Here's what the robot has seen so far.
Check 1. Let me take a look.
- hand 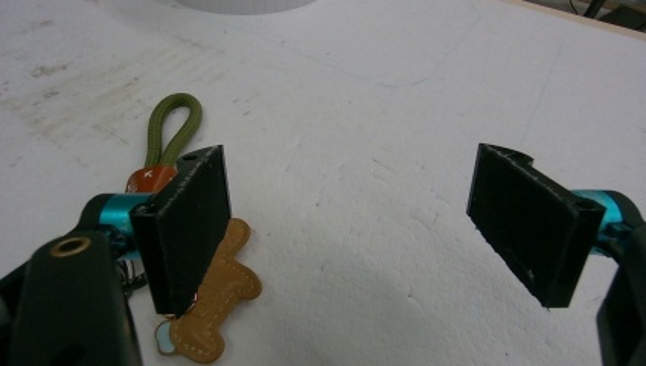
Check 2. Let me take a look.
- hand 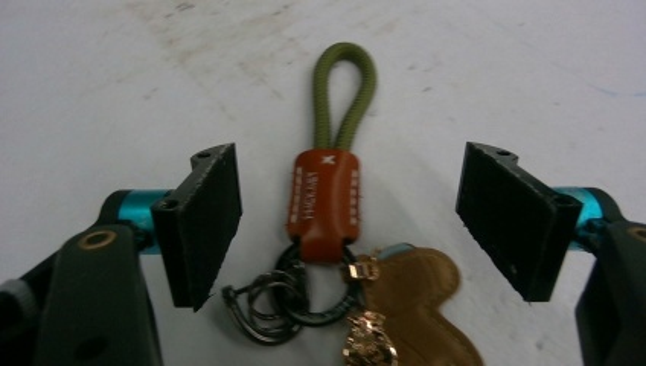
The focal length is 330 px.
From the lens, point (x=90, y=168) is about 11.7 centimeters away.
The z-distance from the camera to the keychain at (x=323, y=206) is 11.0 centimeters.
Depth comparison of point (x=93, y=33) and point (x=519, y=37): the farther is point (x=519, y=37).
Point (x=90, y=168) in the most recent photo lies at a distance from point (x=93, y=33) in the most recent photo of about 7.2 centimeters.
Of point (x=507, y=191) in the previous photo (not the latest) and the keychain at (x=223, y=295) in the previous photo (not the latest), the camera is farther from the keychain at (x=223, y=295) in the previous photo (not the latest).
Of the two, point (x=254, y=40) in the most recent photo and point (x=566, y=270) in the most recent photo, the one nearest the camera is point (x=566, y=270) in the most recent photo.
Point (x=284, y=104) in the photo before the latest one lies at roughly 21.1 centimeters from the camera.
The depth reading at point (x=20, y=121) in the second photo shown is 12.3 centimeters.
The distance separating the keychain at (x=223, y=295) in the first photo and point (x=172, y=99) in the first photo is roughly 13.1 centimeters.
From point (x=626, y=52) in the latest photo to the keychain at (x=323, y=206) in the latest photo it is 20.7 centimeters.
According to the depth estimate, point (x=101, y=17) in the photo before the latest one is 27.6 centimeters from the camera.
